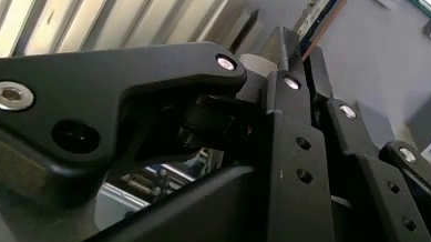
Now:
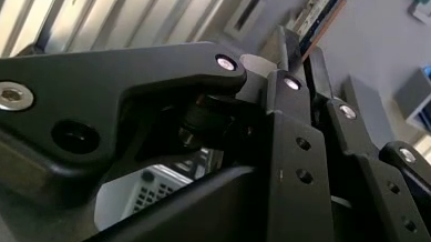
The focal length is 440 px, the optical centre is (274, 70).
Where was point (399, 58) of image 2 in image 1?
[412, 83]
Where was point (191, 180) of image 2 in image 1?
hidden
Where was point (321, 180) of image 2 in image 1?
on the gripper
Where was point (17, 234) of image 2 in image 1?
on the gripper
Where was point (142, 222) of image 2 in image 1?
on the gripper
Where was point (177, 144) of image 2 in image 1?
on the gripper
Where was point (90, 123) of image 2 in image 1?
on the gripper
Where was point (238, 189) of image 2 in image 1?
on the gripper
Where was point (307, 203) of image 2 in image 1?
on the gripper
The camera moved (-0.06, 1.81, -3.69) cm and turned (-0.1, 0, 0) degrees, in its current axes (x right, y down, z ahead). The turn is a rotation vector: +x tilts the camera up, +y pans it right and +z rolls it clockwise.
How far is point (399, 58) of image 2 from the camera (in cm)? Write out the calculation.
In image 1: (412, 83)
Lens distortion: small
Without the rotation = (412, 83) rotated by (0.1, 0, 0) degrees = (412, 82)
Shift in y = 82 - 58 = 24 px
Pixels from centre = 82 - 70 = 12 px
Depth = (focal length * move down - pixels from centre * move ahead) / shift = (440 * 1.81 - 12 * (-3.69)) / 24 = (796.4 - (-44.28)) / 24 = 840.68 / 24 = 35.0 cm
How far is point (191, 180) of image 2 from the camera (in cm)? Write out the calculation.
In image 1: hidden, so can't triangulate
Estimated depth ≈ 35.0 cm
